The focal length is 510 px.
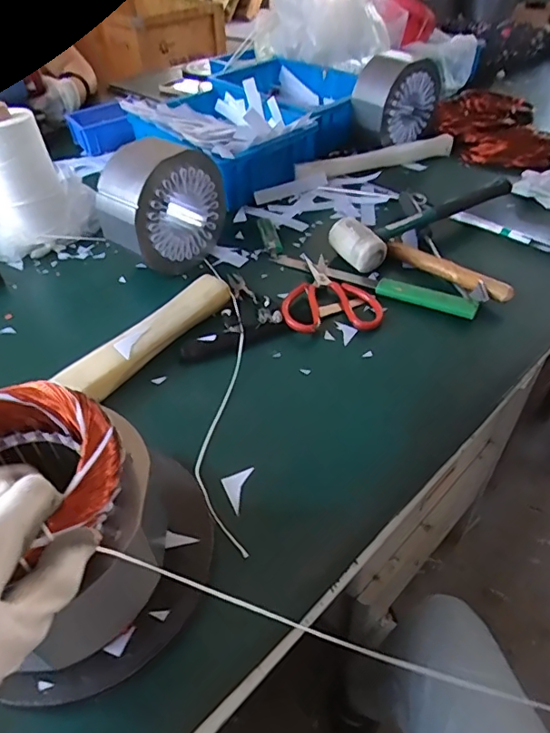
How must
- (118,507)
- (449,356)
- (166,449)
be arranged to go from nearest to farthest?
1. (118,507)
2. (166,449)
3. (449,356)

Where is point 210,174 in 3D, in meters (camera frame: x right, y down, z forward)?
(-0.079, -0.234, 0.618)

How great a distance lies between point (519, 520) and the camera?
1159 mm

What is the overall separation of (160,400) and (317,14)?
2.503ft

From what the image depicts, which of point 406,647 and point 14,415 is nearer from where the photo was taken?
point 14,415

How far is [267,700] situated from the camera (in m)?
0.912

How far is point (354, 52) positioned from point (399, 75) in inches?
7.93

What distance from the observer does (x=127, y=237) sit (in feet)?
1.909

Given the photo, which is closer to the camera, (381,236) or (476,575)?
(381,236)

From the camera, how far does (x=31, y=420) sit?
32.4 centimetres

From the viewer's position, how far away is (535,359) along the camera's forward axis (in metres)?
0.554

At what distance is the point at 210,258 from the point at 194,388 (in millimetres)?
237

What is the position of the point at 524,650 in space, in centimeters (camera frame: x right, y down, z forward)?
(47.3, 54.0, 96.1)

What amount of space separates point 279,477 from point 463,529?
0.828 meters

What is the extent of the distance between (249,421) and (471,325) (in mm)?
282

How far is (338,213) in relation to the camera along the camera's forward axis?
744 millimetres

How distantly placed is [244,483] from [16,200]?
50.7 cm

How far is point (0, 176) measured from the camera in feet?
2.133

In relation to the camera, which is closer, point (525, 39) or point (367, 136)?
point (367, 136)

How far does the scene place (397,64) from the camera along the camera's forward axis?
0.743 metres

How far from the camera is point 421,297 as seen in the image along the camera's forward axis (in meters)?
0.588

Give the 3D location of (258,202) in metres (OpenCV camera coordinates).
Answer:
(-0.025, -0.248, 0.767)

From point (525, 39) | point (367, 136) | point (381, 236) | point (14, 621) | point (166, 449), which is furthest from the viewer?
point (525, 39)
